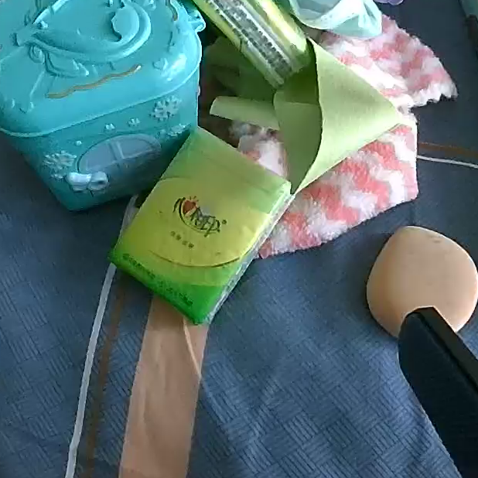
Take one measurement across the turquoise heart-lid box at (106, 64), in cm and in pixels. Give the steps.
Physical size ≈ 8.1 cm
Edges: (12, 146), (180, 1)
Size in the image = √((180 − 12)² + (146 − 1)²) = 222 px
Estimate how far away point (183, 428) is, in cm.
16.1
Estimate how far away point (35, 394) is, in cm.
17.0
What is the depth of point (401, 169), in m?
0.191
